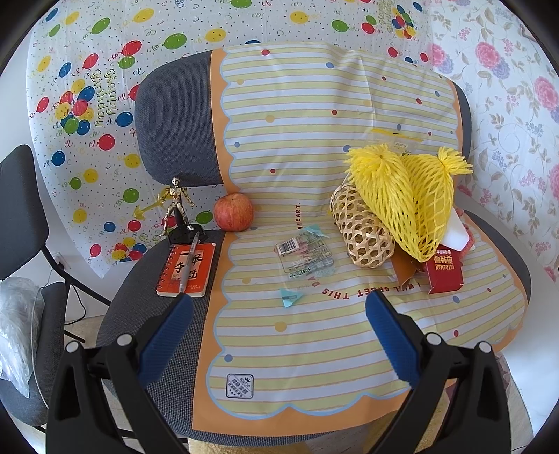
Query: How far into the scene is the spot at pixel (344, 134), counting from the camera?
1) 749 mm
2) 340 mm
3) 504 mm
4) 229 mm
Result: 2
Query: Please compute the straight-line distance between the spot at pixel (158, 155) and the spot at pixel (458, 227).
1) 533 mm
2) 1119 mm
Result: 1
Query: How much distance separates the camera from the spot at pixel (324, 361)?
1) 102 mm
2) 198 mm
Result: 2
